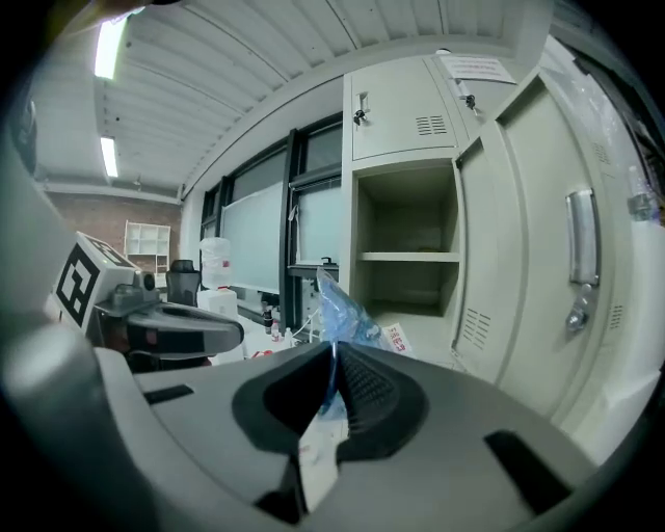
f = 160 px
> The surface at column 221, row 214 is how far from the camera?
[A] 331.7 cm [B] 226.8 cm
B
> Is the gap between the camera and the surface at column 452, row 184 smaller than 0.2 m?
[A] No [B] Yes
A
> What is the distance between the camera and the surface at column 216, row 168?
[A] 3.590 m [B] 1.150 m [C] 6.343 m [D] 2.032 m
D
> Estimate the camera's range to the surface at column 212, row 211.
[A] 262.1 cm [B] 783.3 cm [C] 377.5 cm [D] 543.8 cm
A
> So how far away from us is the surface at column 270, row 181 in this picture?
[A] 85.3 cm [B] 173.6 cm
B
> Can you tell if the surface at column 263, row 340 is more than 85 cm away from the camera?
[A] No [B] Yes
B
